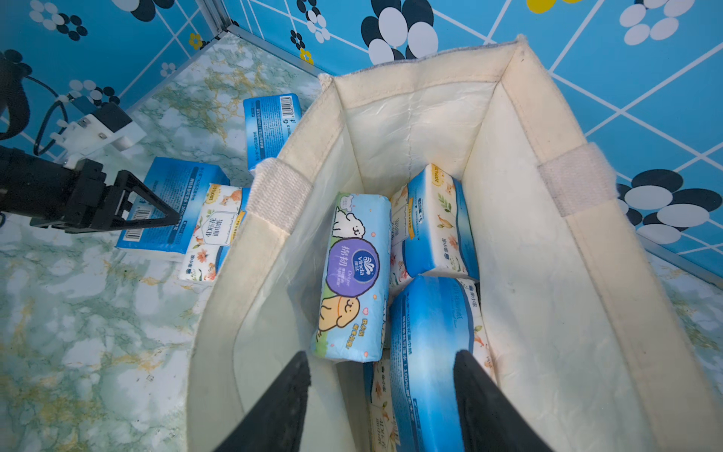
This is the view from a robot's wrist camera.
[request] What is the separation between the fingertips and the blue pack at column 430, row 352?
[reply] 114 mm
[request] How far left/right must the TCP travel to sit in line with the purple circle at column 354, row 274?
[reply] 17 mm to the left
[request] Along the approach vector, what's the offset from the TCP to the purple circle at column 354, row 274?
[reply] 86 mm
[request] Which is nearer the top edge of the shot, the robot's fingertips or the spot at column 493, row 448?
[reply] the robot's fingertips
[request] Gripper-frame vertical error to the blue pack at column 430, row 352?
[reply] 81 mm down
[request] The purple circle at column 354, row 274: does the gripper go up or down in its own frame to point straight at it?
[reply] down
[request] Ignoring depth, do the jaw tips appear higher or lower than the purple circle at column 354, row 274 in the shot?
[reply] lower
